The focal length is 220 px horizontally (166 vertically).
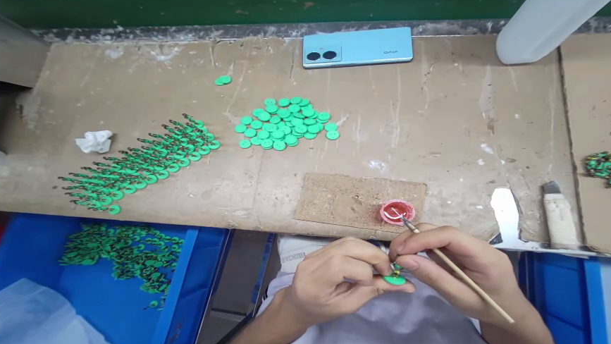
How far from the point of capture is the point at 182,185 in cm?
34.6

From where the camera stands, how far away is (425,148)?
29.6 cm

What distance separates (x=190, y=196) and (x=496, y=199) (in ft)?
1.354

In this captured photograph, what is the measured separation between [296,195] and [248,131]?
0.144 meters

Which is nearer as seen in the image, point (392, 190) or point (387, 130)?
point (392, 190)

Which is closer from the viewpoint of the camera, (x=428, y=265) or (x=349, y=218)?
(x=428, y=265)

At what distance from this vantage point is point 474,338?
8.04 inches

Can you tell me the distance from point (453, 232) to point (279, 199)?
0.216 metres

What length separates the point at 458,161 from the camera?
0.282 meters

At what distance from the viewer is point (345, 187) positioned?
295mm

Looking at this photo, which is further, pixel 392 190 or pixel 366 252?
pixel 392 190

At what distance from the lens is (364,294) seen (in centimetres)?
16.5

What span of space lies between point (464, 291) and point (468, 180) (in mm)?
191

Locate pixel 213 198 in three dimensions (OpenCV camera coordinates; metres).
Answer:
(-0.130, 0.052, 0.328)

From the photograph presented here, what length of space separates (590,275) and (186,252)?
2.239 feet

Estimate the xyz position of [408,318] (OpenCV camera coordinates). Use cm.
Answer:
(14.0, 26.4, 26.4)

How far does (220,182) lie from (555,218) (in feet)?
1.413

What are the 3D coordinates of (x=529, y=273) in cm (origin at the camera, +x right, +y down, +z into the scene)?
(46.7, 27.8, 39.1)

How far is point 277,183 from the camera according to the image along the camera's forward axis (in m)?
0.317

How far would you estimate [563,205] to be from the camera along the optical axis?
9.16 inches

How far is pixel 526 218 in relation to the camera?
243 mm
